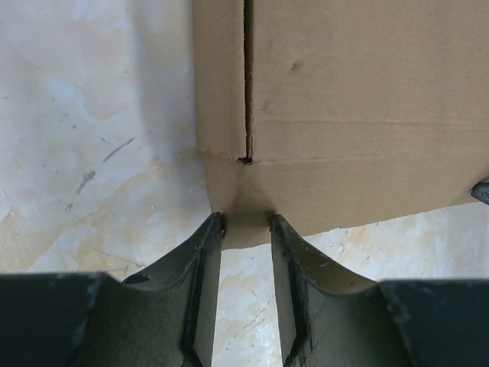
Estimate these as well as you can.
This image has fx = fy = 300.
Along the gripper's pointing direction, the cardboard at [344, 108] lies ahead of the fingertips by 0.031m.
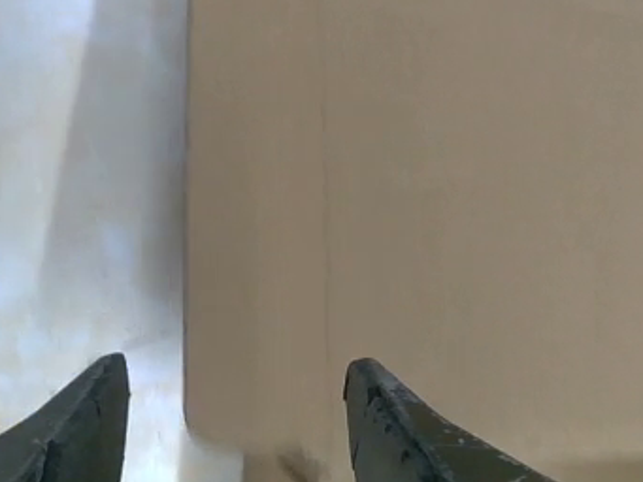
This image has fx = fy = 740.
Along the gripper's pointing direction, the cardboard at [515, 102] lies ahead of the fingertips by 0.150m.
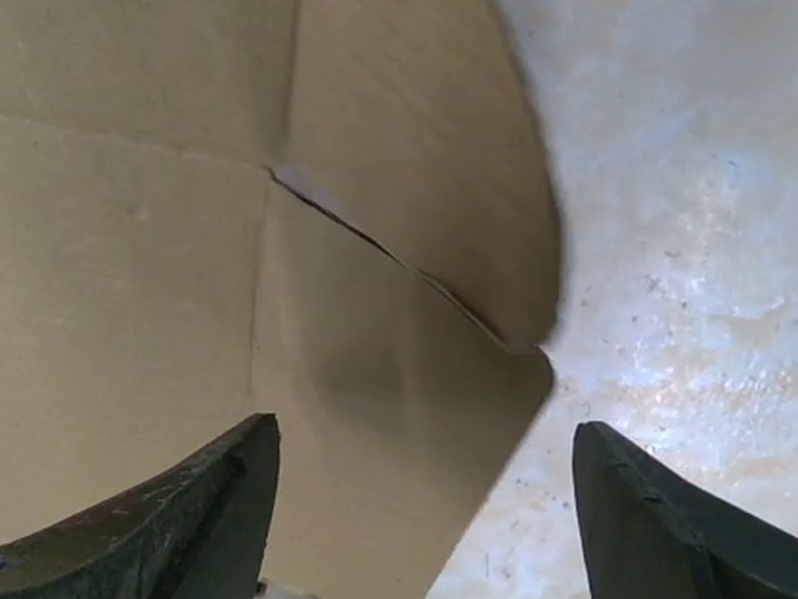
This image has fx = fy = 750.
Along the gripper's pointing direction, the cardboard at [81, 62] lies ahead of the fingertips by 0.138m.
